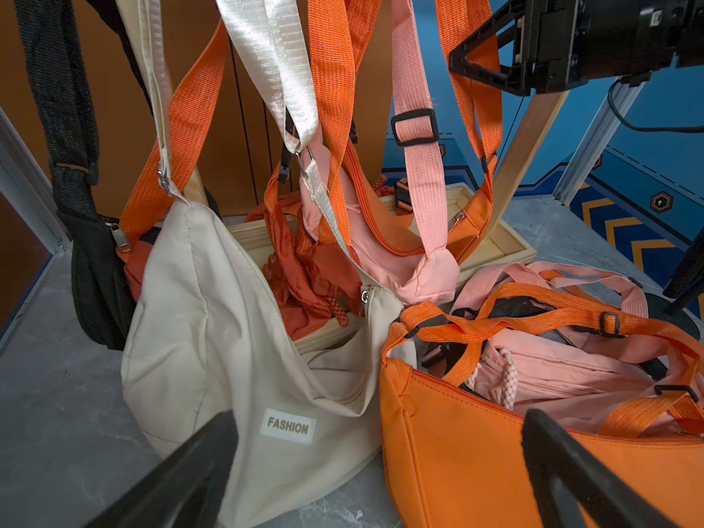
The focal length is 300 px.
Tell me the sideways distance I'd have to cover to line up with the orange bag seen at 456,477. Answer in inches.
2.5 in right.
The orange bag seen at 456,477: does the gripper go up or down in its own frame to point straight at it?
Down.
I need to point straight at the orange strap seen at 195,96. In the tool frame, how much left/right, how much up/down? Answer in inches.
6.0 in left, 3.6 in up.
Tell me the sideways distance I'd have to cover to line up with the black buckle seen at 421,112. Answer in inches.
1.4 in right.
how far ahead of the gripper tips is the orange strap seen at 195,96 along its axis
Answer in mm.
Roughly 209 mm.
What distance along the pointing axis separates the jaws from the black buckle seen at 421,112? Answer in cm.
Roughly 22.7 cm.
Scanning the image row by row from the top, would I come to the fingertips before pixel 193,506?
Yes.
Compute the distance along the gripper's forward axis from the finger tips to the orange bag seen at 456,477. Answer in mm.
Roughly 85 mm.
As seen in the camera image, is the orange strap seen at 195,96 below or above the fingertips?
Above.
